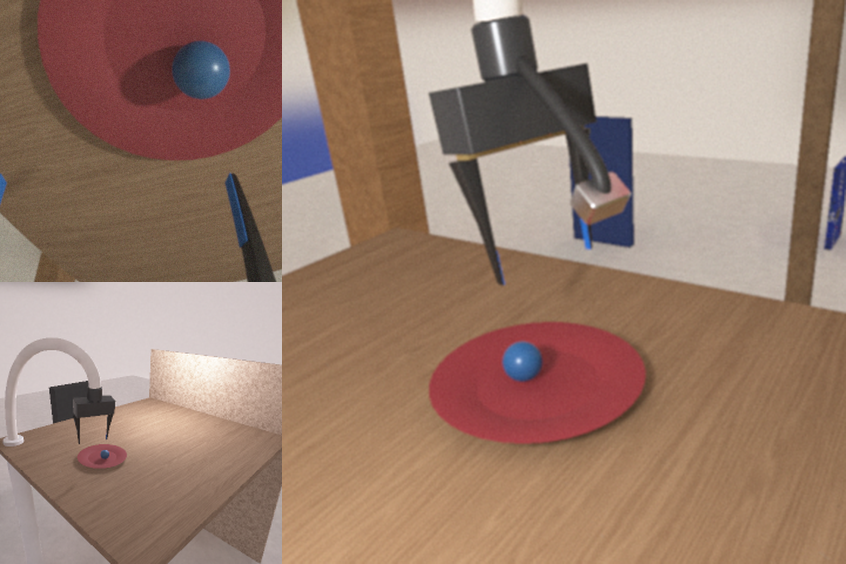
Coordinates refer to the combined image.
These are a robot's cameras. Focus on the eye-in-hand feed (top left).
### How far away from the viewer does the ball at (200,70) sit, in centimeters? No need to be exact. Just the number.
15

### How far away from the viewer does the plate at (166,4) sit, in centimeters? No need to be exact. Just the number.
16

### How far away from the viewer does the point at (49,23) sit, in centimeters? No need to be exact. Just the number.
16

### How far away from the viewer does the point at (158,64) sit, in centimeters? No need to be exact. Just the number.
19

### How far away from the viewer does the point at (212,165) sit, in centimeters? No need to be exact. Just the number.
26

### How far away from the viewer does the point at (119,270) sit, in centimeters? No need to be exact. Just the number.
43

